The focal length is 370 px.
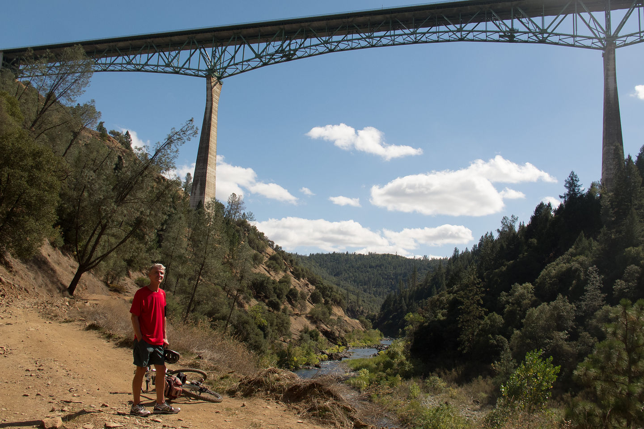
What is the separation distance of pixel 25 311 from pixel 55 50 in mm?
36718

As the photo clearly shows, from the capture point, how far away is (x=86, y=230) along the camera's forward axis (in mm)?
22250

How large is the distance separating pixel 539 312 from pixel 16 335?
142 ft

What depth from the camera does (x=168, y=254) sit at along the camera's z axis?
31.4 meters

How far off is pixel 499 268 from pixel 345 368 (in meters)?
38.9

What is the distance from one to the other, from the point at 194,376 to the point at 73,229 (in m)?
21.3

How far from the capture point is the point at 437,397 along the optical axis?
101 feet

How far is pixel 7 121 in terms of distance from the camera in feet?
64.8

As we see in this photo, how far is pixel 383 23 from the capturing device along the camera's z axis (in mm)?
32906

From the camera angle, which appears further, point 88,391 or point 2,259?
point 2,259

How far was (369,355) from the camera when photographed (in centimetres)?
6725

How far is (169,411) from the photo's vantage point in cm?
536

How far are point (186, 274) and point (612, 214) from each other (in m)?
53.0

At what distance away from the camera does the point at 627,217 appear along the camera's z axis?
45.5 metres

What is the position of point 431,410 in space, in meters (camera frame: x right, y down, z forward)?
(3.42, 6.12, 11.53)

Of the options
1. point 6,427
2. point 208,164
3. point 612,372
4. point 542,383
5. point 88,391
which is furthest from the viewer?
point 208,164

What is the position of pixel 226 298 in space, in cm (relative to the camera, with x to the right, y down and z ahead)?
(-1093, 959, 4216)

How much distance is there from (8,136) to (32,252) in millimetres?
5353

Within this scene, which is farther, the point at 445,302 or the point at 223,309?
the point at 445,302

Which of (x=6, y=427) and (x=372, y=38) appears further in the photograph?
(x=372, y=38)

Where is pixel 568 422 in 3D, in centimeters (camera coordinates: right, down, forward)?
(586, 497, 877)

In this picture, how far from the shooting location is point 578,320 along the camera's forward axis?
4069 centimetres

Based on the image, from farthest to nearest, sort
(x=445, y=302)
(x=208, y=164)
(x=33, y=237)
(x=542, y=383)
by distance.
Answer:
(x=445, y=302)
(x=208, y=164)
(x=33, y=237)
(x=542, y=383)
